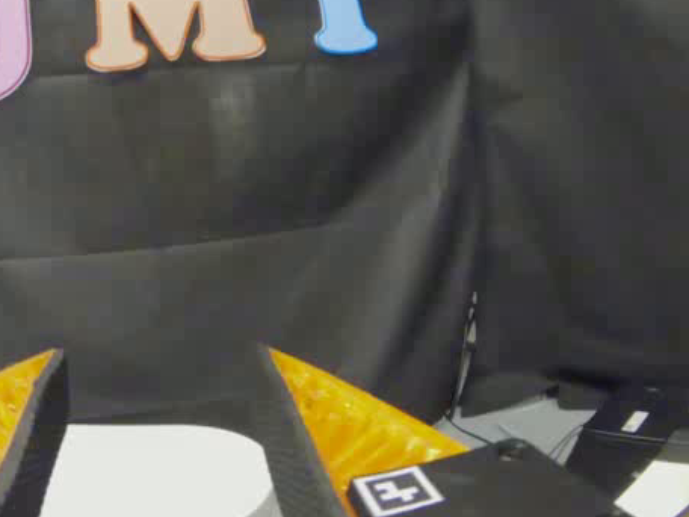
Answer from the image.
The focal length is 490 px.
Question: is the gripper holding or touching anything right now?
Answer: There's a white, rounded object between the fingers, but it isn't clear whether they're actually gripping it.

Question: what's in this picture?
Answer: A wrist or gripper camera view of a black cloth backdrop with colorful letters along the top, and orange and black gripper fingers around a white rounded object at the bottom.

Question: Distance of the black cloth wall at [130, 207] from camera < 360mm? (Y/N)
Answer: N

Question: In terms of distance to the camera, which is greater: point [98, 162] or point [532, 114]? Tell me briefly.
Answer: Point [532, 114] is the farther one.

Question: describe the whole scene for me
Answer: A wrinkled black cloth fills most of the view, with pink, orange and blue letters partly cut off at the top. Orange and dark gripper fingers come in from the bottom with a white rounded object between them, and a black part carrying a square black-and-white marker sits next to them. At the lower right there's a pale grey surface with some cables and dark items on it.

